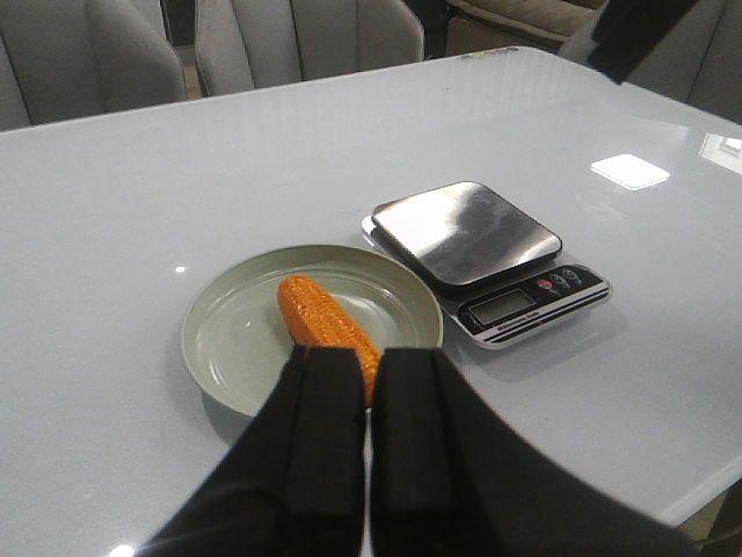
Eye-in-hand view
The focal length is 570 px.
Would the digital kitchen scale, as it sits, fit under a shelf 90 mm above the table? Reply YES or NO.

YES.

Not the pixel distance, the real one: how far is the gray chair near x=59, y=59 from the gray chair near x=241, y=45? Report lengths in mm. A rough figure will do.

Approximately 324 mm.

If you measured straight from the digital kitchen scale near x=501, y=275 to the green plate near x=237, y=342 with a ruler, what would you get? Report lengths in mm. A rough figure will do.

Approximately 222 mm.

